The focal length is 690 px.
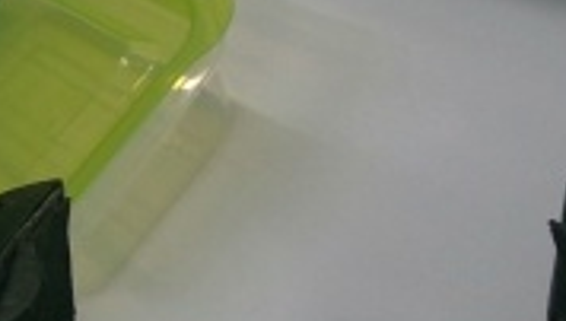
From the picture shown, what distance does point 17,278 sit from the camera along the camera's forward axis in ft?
0.255

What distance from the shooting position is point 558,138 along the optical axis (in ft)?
0.645

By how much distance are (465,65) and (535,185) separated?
4.7cm

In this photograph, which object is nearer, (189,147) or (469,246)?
(469,246)

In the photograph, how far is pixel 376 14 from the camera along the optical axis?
9.42 inches

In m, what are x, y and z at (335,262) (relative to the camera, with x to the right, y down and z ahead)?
(0.015, 0.029, 0.199)

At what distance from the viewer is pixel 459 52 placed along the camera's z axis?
221mm

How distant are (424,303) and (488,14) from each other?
0.319 feet

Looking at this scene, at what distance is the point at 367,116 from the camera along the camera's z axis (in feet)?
0.722

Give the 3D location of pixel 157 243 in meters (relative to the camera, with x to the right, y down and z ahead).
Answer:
(-0.041, 0.027, 0.221)

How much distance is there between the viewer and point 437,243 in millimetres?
193

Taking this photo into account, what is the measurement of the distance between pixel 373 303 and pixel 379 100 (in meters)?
0.067

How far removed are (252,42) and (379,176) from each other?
0.075m

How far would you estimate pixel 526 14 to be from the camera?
22.0 centimetres

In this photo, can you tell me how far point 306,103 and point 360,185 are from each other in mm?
37

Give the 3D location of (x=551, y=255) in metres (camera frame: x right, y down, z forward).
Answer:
(0.069, 0.025, 0.181)

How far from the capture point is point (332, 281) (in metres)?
0.197

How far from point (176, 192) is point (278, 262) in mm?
46

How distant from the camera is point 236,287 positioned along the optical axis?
8.07 inches
